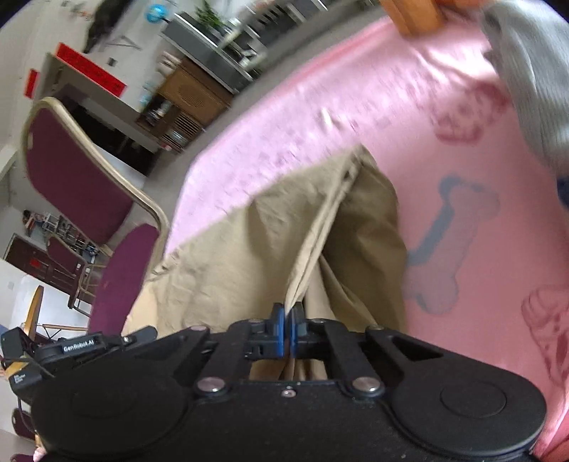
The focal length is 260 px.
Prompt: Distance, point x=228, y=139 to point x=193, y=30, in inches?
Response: 73.8 in

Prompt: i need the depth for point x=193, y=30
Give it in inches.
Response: 57.6 in

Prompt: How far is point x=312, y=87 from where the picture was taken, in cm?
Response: 39.2 cm

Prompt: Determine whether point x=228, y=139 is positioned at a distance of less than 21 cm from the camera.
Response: no

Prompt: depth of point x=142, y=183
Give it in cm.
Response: 299.1 cm

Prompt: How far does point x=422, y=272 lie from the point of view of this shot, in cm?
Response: 16.5 cm

